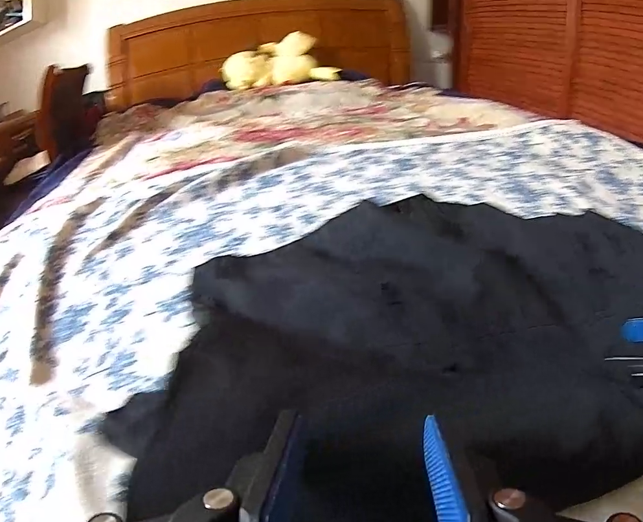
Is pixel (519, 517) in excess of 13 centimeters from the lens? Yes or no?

no

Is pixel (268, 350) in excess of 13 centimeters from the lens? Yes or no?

yes

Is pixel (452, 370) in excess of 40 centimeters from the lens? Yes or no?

no

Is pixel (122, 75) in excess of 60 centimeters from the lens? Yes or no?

yes

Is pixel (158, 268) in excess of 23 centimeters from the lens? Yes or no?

yes

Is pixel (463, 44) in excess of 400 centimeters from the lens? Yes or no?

no

